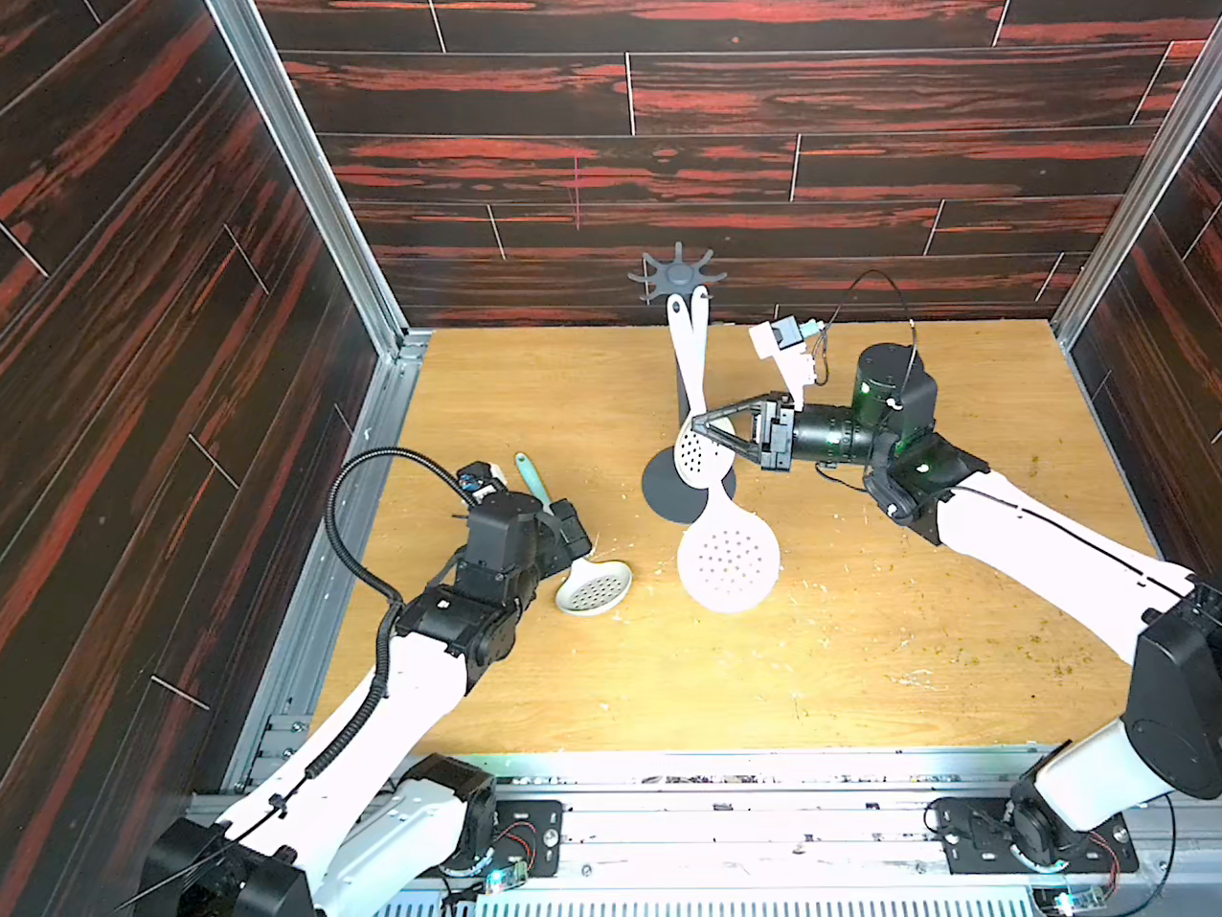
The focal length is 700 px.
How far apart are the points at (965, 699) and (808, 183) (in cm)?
71.0
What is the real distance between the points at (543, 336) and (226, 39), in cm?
58.0
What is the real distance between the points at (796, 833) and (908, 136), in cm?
87.6
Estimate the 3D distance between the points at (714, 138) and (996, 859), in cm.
91.2
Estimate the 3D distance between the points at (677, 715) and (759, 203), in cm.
70.6
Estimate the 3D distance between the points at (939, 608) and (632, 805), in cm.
45.1
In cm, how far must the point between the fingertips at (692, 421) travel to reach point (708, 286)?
13.9
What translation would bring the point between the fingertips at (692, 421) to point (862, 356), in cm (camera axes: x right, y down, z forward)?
15.1, -5.9, -8.8
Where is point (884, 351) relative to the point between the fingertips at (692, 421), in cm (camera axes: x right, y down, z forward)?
17.2, -6.5, -8.4
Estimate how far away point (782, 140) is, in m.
0.958
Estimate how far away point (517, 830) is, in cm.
74.6
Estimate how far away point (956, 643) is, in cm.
89.2
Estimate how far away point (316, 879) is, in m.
0.429
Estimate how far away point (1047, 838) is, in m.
0.652
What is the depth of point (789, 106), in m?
0.920
